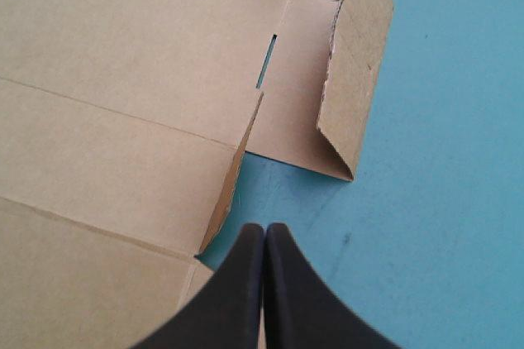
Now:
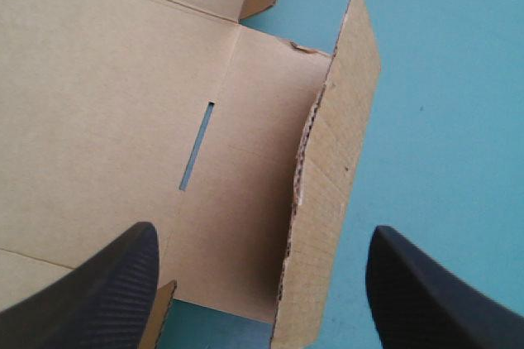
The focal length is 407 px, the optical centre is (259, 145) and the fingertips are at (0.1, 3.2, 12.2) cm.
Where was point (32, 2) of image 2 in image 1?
out of view
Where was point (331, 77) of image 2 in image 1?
out of view
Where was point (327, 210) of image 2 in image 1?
[354, 82]
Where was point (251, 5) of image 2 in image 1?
out of view
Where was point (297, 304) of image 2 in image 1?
[335, 117]
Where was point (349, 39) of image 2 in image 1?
out of view
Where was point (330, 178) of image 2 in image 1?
[355, 61]
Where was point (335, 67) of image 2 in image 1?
out of view
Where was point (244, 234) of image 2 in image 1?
[300, 116]
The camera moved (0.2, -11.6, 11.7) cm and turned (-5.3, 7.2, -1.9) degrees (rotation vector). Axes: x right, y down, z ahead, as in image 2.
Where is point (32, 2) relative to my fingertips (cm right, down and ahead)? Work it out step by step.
Same point in image 1: out of view, so can't triangulate
Depth: about 26.4 cm
Right of the camera: about -14.5 cm
Down from the camera: about -9.1 cm
Offset = (right, down, depth) - fingertips = (-14.5, -9.1, 26.4) - (0.1, 3.2, 12.2) = (-14.6, -12.3, 14.2) cm
Is that point where the fingertips would close? no
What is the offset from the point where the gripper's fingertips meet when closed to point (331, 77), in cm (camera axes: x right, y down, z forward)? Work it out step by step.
Same point in image 1: out of view, so can't triangulate
Depth: about 19.3 cm
Right of the camera = (x - centre x) * depth / focal length = (331 - 259) * 19.3 / 407 = 3.4 cm
Down from the camera = (y - centre y) * depth / focal length = (77 - 145) * 19.3 / 407 = -3.2 cm
Offset = (right, down, depth) - fingertips = (3.4, -3.2, 19.3) - (0.1, 3.2, 12.2) = (3.3, -6.4, 7.1) cm
Is that point where the fingertips would close? no
